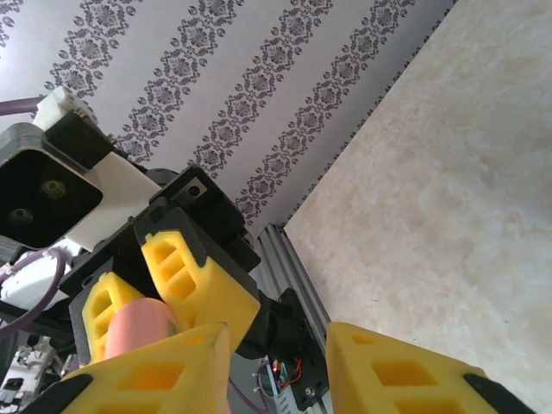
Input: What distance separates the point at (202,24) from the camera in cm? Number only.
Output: 58.2
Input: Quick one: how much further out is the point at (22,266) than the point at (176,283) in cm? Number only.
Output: 24.1
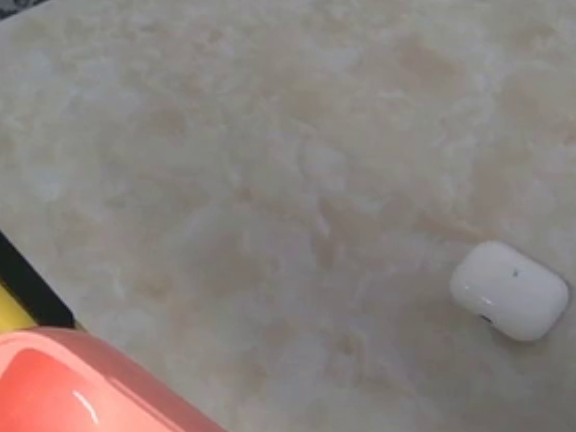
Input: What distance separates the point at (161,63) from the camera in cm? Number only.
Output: 58.2
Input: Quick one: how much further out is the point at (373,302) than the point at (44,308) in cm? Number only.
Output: 32.2
